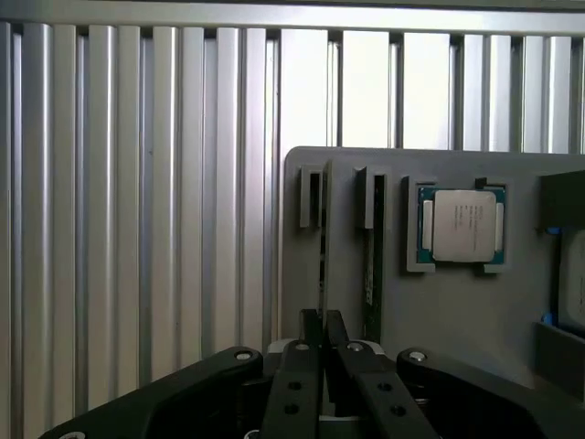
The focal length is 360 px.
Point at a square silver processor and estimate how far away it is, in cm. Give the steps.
Position in the image: (463, 219)
Edges: (464, 190), (464, 262)
Span in the image = 262 - 190 = 72 px
Actual span ~ 4.2 cm
Depth = focal length * actual span / span in the image = 360 * 4.2 / 72 = 21.0 cm
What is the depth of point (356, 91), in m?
0.231
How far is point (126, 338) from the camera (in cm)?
22.5
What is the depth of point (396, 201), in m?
0.223
